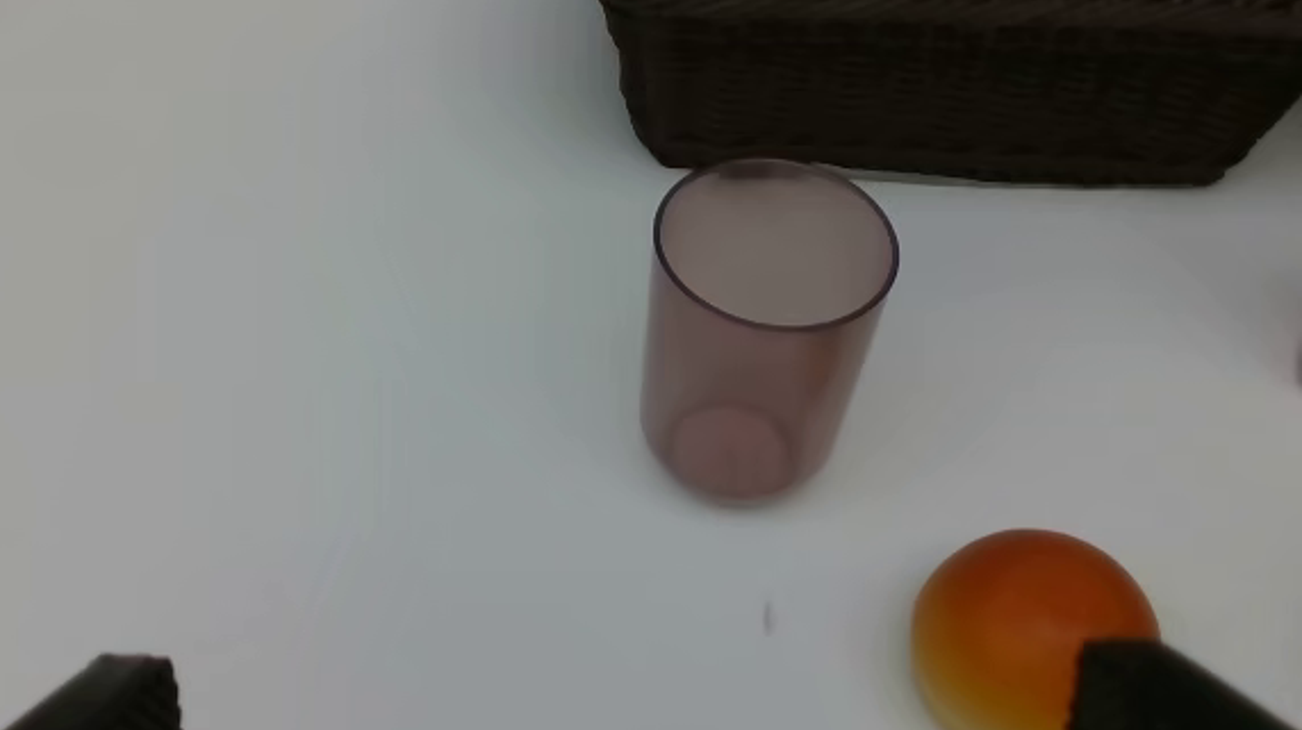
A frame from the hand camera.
| depth of the cup | 0.440 m. |
| viewer distance to the red-orange round fruit | 0.388 m. |
| approx. length of the cup | 0.107 m. |
